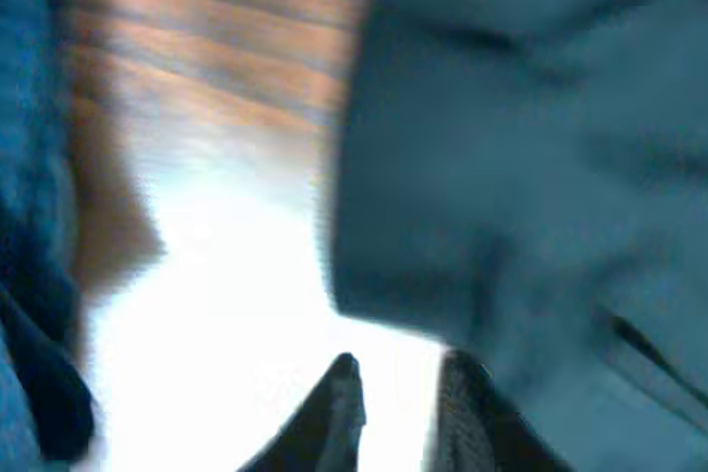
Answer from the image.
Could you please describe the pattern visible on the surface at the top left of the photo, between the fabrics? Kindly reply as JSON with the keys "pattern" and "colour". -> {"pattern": "dark parallel lines, like gaps between planks", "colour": "orange-brown"}
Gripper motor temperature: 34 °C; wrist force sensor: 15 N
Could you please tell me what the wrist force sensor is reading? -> The wrist force sensor is reading 15 N.
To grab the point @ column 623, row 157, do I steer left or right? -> Looks like right.
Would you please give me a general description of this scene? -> This blurry close-up shows a dark, grey-blue piece of fabric with creases filling much of the right side, and some blue fabric along the left edge. Between them is a surface with brownish lines at the top and a very bright, washed-out area below. The dark tips of the gripper reach in from the bottom edge.
